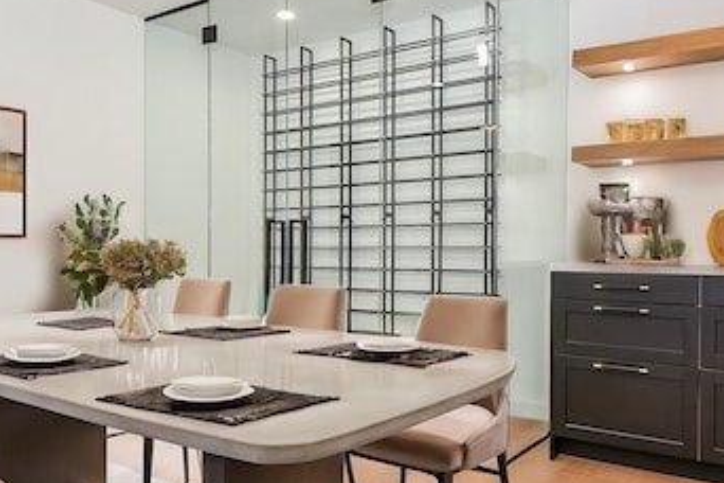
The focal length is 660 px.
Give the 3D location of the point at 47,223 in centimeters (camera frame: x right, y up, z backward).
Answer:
(-205, 12, -458)

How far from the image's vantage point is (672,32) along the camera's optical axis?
3.73 metres

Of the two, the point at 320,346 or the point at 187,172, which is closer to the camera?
the point at 320,346

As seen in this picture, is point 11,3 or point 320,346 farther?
point 11,3

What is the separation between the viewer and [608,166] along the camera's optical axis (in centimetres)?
395

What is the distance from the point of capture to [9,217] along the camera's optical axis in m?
4.36

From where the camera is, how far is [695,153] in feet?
11.2

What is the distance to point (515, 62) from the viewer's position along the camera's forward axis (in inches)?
145

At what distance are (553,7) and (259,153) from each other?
7.42 ft

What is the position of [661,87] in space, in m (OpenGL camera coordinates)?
(1.78, 0.91, -3.79)

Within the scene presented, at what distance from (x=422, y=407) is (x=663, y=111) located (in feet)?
10.4

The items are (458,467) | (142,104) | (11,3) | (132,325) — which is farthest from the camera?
(142,104)

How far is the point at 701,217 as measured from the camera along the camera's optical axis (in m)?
3.64

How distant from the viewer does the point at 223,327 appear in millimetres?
2697

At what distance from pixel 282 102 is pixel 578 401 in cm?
285

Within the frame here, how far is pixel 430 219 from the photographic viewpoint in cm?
430

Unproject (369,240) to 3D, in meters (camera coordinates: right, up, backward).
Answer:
(0.06, 0.01, -4.49)

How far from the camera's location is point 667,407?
124 inches

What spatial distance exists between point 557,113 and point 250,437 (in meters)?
3.44

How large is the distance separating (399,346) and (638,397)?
1.83 m

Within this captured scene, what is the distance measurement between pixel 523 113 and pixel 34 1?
322cm

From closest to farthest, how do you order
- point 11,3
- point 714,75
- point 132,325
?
point 132,325 → point 714,75 → point 11,3

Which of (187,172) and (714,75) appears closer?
(714,75)
